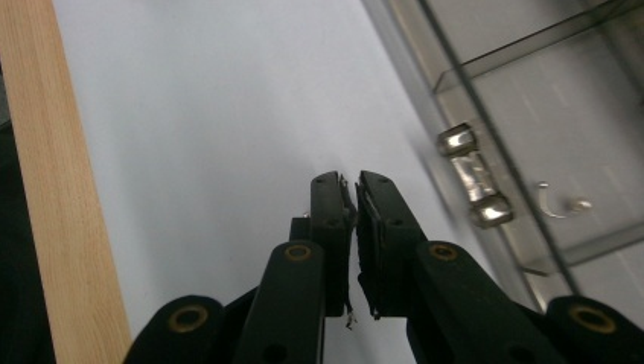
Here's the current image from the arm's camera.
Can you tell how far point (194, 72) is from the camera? 14.4 centimeters
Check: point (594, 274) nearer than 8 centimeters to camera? no
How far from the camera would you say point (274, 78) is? 14.0 centimeters
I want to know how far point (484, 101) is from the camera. 12.8 centimeters
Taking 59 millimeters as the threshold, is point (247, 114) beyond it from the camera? yes
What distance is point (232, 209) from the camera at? 13.3 centimeters
